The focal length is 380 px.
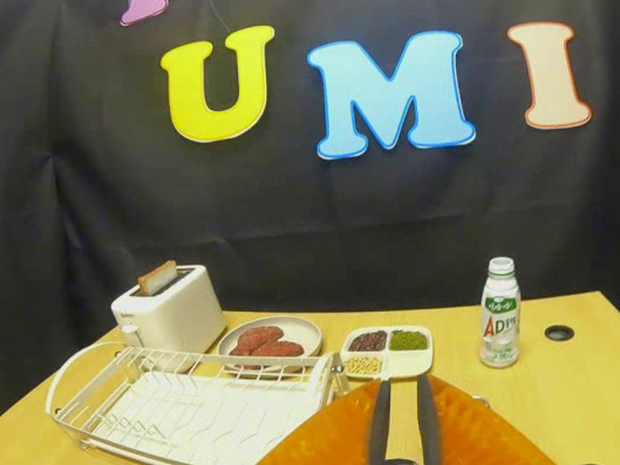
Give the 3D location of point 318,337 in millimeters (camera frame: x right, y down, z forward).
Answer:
(8, 221, 684)

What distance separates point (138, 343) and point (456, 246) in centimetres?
70.6

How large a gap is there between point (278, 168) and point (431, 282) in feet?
1.55

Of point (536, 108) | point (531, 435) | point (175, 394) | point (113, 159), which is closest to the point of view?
point (531, 435)

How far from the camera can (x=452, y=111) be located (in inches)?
29.57

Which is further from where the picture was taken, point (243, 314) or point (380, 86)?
point (243, 314)

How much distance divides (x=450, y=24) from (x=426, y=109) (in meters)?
0.25

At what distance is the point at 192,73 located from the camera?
0.86 m

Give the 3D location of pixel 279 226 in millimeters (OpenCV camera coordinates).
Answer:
(-73, -16, 909)

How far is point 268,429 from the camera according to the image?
0.47 meters

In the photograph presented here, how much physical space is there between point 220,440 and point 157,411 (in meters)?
0.14

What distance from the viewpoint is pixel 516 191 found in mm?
761

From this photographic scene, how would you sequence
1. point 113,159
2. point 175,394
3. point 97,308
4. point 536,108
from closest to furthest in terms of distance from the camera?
1. point 175,394
2. point 536,108
3. point 113,159
4. point 97,308

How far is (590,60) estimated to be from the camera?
0.63 metres

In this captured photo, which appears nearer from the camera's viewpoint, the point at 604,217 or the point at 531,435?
the point at 531,435

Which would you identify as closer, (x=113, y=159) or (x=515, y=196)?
(x=515, y=196)

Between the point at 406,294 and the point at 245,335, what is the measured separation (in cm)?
39.4

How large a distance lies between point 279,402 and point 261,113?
2.244ft

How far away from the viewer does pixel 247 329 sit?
76.3 cm

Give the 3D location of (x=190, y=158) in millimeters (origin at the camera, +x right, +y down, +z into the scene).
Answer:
(-307, -205, 917)

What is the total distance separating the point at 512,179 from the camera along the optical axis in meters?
0.76

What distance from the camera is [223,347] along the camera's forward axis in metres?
0.70

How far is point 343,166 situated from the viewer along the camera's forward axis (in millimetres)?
840
